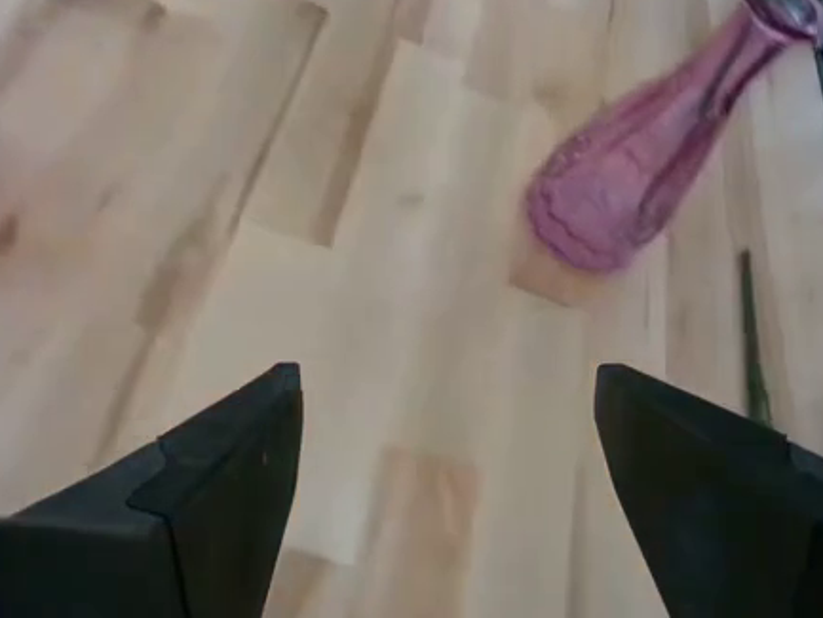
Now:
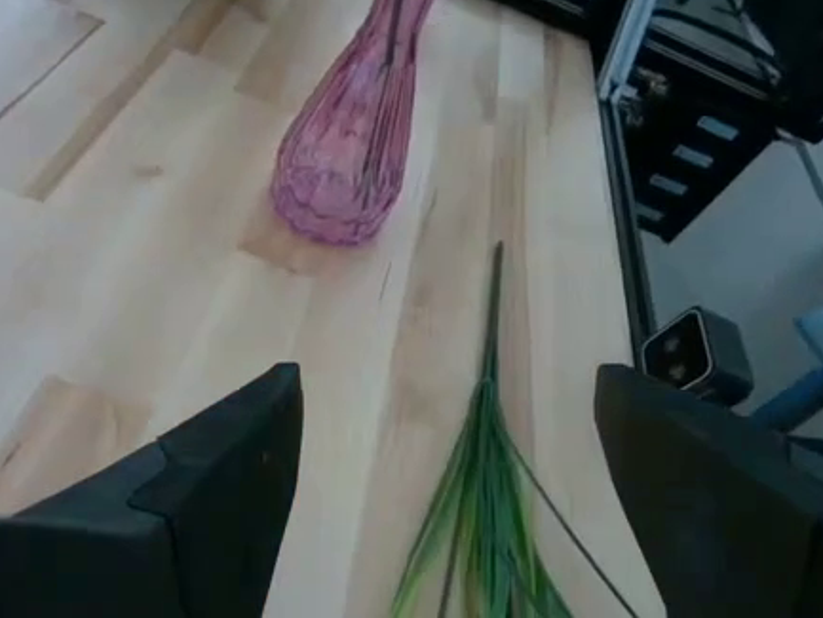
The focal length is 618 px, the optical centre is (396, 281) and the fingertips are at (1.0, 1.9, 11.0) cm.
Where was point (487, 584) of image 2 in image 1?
out of view
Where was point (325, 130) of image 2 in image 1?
[607, 158]
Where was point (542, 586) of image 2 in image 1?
out of view
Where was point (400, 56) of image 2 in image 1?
[718, 103]
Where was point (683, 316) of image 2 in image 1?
out of view
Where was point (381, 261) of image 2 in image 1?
[639, 283]
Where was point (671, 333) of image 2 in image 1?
out of view
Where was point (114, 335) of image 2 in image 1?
[426, 393]
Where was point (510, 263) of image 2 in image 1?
[757, 273]
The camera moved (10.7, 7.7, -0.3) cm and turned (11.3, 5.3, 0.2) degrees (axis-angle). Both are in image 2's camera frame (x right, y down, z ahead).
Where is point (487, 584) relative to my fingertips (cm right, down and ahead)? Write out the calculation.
Match in image 1: out of view, so can't triangulate
Depth by eye ≈ 24.1 cm
Right of the camera = (x - centre x) · depth / focal length = (487 - 396) · 24.1 / 618 = 3.5 cm
Down from the camera = (y - centre y) · depth / focal length = (584 - 281) · 24.1 / 618 = 11.8 cm
From the fingertips = (right, down, depth) - fingertips = (3.5, 11.8, 24.1) - (1.0, 1.9, 11.0) = (2.5, 9.9, 13.1) cm
Is that point where the fingertips would close? no
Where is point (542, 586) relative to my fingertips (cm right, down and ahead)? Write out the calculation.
Match in image 1: out of view, so can't triangulate
Depth by eye ≈ 24.9 cm
Right of the camera = (x - centre x) · depth / focal length = (542 - 396) · 24.9 / 618 = 5.9 cm
Down from the camera = (y - centre y) · depth / focal length = (586 - 281) · 24.9 / 618 = 12.3 cm
From the fingertips = (right, down, depth) - fingertips = (5.9, 12.3, 24.9) - (1.0, 1.9, 11.0) = (4.9, 10.4, 13.9) cm
Is that point where the fingertips would close? no
